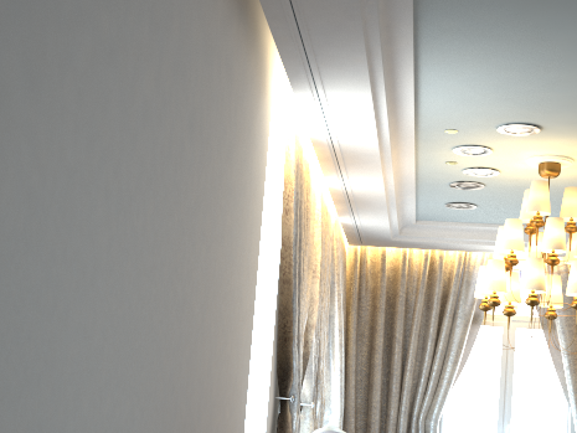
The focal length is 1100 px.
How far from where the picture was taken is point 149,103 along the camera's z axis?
5.75 meters

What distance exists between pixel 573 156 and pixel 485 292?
1744mm

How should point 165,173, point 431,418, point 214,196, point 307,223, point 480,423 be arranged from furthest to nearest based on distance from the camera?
1. point 480,423
2. point 431,418
3. point 307,223
4. point 214,196
5. point 165,173

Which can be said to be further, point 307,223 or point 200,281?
point 307,223

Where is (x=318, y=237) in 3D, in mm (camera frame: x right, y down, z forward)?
(351, 258, 13376)

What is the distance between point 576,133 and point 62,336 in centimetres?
802

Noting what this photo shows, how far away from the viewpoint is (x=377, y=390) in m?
17.0

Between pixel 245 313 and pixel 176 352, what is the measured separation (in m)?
2.53

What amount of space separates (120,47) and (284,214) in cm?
607

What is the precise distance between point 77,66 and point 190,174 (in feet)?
7.58

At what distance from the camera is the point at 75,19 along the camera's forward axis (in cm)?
450

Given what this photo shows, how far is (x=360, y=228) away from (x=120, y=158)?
36.0ft

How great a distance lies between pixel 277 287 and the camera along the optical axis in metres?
11.1

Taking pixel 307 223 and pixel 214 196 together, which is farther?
pixel 307 223

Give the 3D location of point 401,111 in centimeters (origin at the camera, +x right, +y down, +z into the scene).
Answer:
(107, -101, 1087)

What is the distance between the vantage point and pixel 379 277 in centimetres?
1743

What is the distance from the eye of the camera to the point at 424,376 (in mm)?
16997

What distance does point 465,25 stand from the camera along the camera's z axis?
28.6 feet

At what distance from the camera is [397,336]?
56.3 feet

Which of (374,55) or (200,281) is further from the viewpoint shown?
(374,55)

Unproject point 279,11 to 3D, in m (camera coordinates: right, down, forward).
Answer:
(-0.07, -1.44, 7.92)

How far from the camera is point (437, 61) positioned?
957 centimetres

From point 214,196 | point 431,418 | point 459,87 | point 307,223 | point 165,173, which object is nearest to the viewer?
point 165,173
